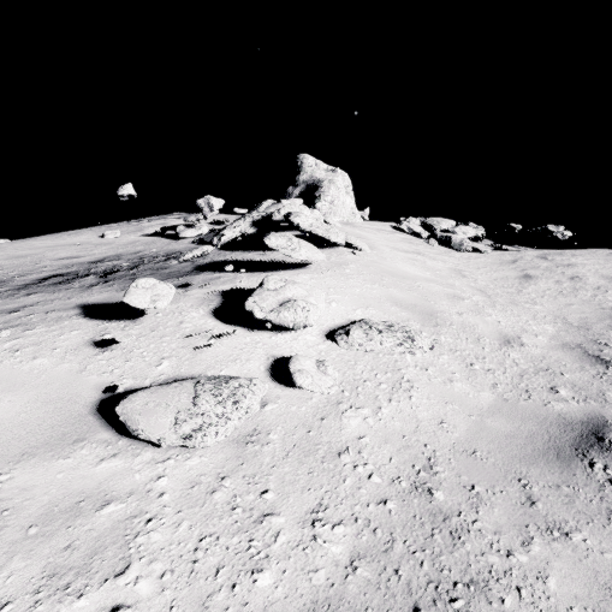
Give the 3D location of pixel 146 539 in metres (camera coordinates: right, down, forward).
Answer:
(-0.88, 1.29, 2.23)

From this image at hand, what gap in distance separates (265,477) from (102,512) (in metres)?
0.98

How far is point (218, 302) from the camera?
517cm

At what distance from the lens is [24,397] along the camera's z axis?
338cm

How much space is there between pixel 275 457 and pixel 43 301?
4.67 m

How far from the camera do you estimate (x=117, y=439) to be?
301 centimetres

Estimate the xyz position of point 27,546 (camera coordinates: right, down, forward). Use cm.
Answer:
(-148, 128, 217)

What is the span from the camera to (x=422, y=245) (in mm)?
12886

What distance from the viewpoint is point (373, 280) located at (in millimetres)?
6285

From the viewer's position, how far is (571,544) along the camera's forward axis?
2.09 meters

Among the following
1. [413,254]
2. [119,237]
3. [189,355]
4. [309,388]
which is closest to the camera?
[309,388]

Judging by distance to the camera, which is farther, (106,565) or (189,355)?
(189,355)

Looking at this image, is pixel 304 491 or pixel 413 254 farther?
pixel 413 254

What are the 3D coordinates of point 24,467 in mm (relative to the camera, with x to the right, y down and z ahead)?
(-1886, 1083, 2745)

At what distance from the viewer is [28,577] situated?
2.01 meters

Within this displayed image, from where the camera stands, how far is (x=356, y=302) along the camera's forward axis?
5.39 metres

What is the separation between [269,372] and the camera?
12.6 ft

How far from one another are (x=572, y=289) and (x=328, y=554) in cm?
924

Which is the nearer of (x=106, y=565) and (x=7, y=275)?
(x=106, y=565)

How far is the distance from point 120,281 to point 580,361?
23.2ft

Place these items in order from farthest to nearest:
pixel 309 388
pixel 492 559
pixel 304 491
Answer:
pixel 309 388, pixel 304 491, pixel 492 559

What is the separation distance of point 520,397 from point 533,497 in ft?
5.42

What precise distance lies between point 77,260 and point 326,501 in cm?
863
